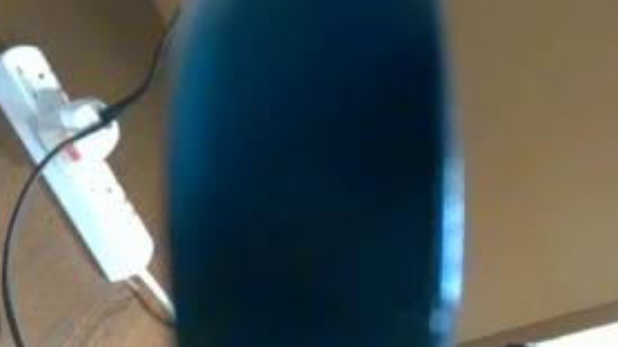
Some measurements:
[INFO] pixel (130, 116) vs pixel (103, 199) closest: Pixel (103, 199)
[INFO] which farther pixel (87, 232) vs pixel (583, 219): Pixel (583, 219)
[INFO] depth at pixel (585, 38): 87.5 cm
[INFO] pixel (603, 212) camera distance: 92.8 cm
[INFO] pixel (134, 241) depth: 63.6 cm
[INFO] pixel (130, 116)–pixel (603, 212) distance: 60.5 cm
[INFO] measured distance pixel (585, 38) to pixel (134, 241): 59.0 cm
